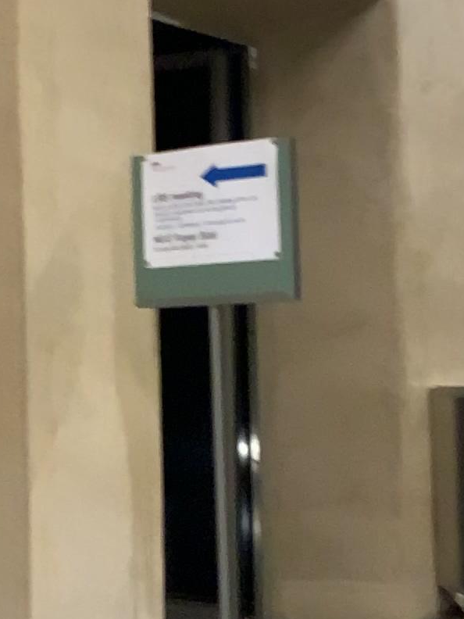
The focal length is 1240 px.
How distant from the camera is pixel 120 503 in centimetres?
337

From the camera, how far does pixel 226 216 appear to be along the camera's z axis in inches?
121

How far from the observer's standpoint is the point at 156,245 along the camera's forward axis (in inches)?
125

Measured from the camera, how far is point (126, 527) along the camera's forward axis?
3390 mm

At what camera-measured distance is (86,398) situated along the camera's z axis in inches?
129

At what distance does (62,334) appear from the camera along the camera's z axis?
320 centimetres
